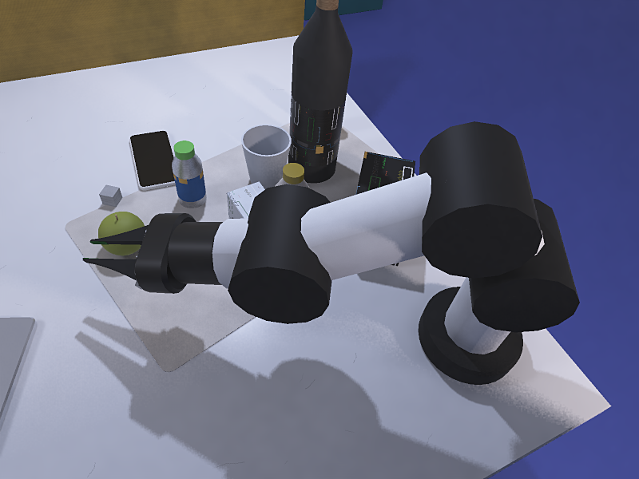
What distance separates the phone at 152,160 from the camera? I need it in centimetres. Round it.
84
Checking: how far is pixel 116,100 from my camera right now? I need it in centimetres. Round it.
96
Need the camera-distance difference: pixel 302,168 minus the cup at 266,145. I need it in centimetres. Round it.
-17
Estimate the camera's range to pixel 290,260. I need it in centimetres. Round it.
46
